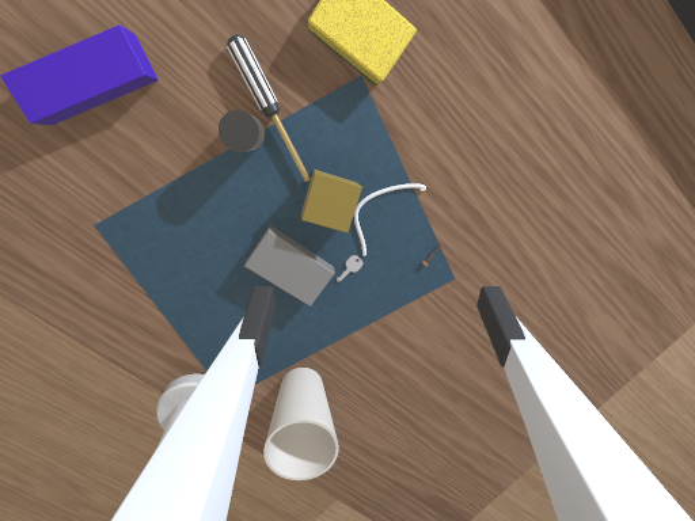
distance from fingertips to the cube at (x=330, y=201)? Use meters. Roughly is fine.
approx 0.25 meters

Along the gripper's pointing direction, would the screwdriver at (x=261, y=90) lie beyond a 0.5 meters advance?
no

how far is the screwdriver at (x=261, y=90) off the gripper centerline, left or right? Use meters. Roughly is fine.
Best guess: 0.10 meters to the left.

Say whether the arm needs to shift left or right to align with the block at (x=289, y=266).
I'm going with left.

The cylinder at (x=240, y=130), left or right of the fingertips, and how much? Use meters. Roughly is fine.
Should be 0.11 meters to the left.

